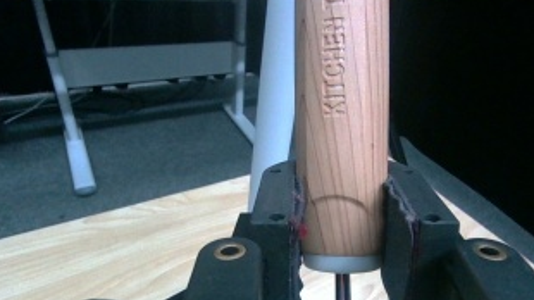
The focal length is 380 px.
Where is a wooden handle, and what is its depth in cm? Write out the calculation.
Pixel: (341, 0)
Edge pixels: (297, 123), (386, 123)
Apparent span = 386 − 297 = 89 px
Physical span ≈ 2.3 cm
Depth = focal length × physical span ÷ apparent span = 380 × 2.3 ÷ 89 = 9.8 cm
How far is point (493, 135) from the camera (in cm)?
140.9
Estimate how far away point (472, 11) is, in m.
1.316
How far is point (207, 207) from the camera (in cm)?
49.0
